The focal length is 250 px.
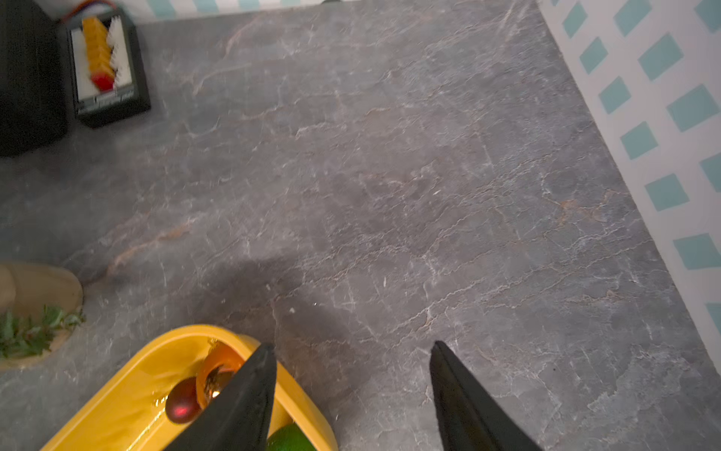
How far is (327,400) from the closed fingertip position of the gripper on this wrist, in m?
0.140

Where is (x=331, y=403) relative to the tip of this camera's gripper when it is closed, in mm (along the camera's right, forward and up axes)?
(-19, 108, -88)

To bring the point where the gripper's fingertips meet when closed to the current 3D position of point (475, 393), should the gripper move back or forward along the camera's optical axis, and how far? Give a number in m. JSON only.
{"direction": "back", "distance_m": 0.030}

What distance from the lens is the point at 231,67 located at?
0.314 meters

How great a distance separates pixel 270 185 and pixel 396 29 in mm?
257

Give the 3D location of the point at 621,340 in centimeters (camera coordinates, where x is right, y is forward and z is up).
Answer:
(23.2, 21.8, -9.9)

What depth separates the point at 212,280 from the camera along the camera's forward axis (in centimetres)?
23.4

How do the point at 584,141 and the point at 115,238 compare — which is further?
the point at 584,141

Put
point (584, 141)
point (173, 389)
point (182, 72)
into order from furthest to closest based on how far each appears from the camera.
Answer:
point (182, 72) → point (584, 141) → point (173, 389)

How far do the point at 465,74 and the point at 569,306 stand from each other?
0.259m

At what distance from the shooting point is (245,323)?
0.222 m

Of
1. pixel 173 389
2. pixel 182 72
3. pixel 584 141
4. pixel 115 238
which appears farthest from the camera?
pixel 182 72

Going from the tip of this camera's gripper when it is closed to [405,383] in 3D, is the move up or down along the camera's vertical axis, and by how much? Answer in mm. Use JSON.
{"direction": "down", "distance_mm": 76}

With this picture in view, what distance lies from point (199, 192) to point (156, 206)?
1.77 inches

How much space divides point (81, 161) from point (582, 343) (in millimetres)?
523

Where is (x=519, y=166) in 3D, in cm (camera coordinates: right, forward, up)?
(17.7, 26.9, 5.2)

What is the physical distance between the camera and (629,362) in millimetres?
213

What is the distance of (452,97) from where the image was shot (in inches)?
11.75

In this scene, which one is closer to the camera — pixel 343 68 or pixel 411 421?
pixel 411 421

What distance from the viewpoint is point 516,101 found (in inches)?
11.66

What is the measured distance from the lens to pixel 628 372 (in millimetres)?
211

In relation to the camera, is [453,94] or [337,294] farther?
[453,94]

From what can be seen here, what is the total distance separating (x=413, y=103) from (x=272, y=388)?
0.294 m

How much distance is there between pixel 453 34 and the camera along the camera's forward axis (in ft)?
1.088

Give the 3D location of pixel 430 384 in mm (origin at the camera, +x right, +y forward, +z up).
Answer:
(62, 207, -127)

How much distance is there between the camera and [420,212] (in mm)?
253

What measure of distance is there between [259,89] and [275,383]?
12.10 inches
